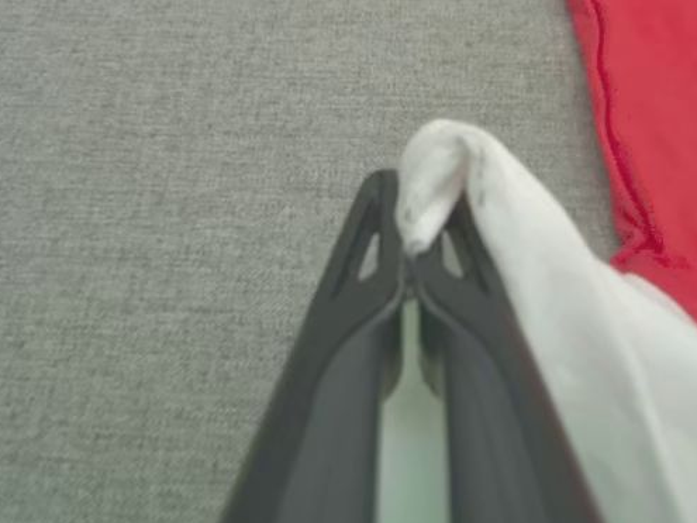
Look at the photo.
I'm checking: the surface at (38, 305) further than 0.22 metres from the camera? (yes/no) No
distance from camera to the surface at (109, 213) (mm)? 159
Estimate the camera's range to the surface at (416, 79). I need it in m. 0.171
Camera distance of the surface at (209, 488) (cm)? 13.4
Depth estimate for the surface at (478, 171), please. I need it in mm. 91
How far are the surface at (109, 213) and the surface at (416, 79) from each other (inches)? 3.2
